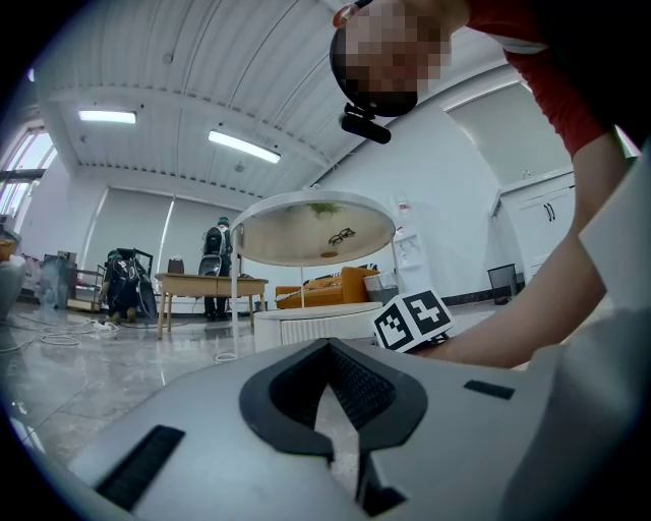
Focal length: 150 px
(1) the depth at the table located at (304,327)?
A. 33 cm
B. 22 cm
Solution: A
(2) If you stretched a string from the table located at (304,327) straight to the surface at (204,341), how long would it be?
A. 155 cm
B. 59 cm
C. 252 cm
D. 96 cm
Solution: D
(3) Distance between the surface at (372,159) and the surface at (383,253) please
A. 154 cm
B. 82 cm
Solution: A
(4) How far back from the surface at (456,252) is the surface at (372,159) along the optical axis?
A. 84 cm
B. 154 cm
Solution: A
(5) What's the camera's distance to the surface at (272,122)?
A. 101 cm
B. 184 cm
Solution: B
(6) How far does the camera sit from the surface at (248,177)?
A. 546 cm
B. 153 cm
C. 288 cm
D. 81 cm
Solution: C
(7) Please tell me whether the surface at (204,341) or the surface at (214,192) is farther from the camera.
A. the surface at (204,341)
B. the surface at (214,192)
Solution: B
